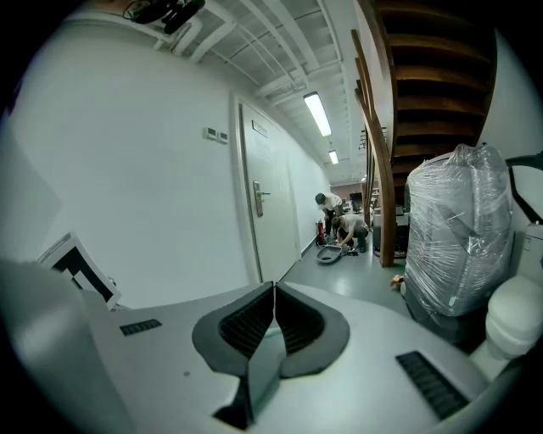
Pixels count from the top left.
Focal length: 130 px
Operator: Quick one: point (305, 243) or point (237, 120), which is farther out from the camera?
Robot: point (305, 243)
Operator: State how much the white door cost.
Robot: Can't tell from the photo
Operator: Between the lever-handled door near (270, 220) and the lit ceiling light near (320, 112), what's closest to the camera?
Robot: the lever-handled door
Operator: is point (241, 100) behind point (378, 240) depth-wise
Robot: no
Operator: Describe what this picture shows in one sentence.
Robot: A wide-angle view from a gripper shows a white-walled room with a closed door, two people working in the background, wooden stairs and a large plastic-wrapped object on the right.
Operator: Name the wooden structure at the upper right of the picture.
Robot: A staircase
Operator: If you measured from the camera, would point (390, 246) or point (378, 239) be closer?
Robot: point (390, 246)
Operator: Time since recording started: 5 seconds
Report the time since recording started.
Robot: 5 seconds
